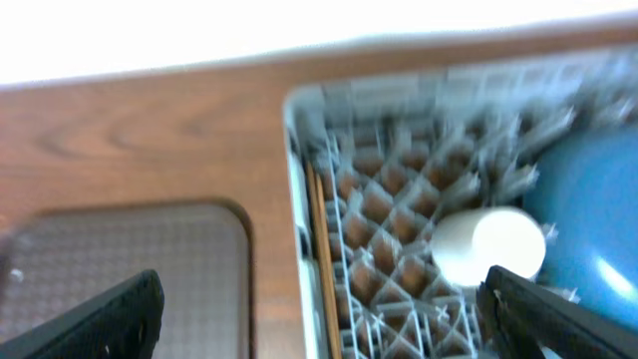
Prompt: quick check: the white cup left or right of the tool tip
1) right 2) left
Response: 1)

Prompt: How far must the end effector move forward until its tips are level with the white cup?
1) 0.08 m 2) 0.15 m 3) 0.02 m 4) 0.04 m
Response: 2)

